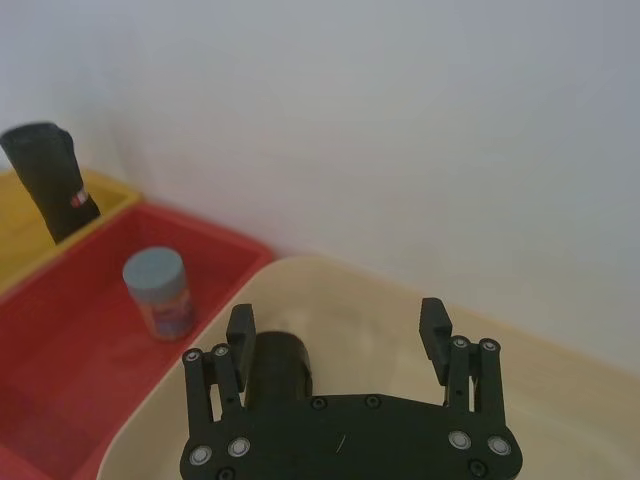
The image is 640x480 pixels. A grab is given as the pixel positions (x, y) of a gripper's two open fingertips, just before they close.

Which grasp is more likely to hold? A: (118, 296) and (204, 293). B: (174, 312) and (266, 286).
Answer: A

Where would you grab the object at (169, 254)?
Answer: [[122, 305], [199, 276]]

